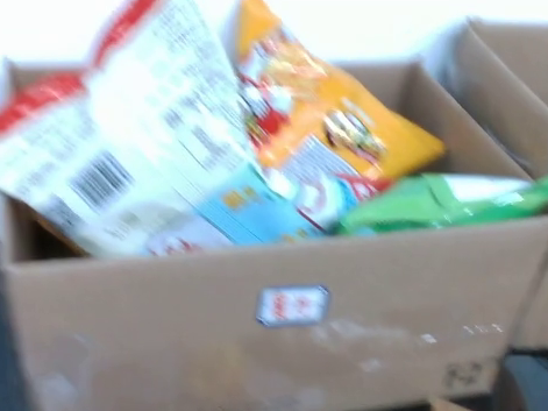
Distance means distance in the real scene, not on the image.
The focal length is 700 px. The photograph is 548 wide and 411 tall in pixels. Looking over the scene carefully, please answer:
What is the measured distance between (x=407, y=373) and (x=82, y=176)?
23.5 cm

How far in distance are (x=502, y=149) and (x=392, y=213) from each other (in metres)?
0.103

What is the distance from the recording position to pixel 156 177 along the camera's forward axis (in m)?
0.348

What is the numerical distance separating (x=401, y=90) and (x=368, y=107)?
0.264 ft

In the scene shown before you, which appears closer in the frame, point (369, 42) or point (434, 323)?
point (434, 323)

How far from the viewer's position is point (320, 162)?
0.468 metres

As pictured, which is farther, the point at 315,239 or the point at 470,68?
the point at 470,68

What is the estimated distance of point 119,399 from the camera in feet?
1.236

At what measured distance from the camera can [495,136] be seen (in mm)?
477

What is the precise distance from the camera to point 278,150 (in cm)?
46.9

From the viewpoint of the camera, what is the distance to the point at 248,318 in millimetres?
368

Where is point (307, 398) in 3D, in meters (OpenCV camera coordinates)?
(0.021, 0.118, 0.426)

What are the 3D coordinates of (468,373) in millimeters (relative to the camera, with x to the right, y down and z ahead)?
(128, 111, 461)

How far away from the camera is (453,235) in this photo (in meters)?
0.380

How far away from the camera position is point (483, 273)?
16.02 inches

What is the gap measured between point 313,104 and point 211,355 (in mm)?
193

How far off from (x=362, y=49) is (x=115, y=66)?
9.77 inches

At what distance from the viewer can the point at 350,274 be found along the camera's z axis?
37.2 cm

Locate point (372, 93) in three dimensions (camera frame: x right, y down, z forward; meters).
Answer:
(0.077, -0.087, 0.552)

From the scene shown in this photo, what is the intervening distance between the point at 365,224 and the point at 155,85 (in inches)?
5.13

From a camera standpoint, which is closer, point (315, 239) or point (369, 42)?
point (315, 239)
